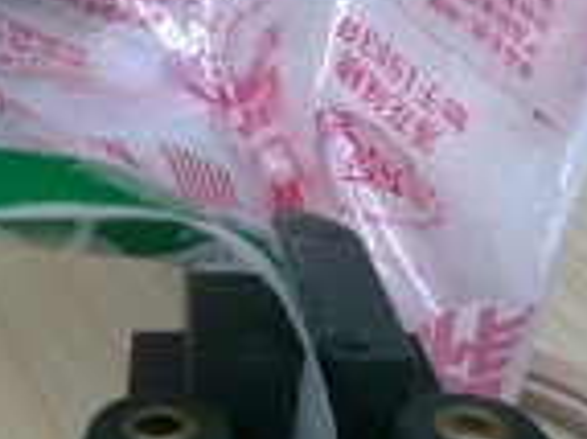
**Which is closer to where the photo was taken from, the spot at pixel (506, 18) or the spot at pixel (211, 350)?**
The spot at pixel (211, 350), it seems.

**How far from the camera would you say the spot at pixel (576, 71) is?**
153 mm or so.

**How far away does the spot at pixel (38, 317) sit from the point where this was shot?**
The spot at pixel (38, 317) sits about 293 mm away.

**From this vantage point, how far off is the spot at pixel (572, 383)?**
Approximately 165 mm.

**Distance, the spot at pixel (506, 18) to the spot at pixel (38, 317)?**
Approximately 198 mm.

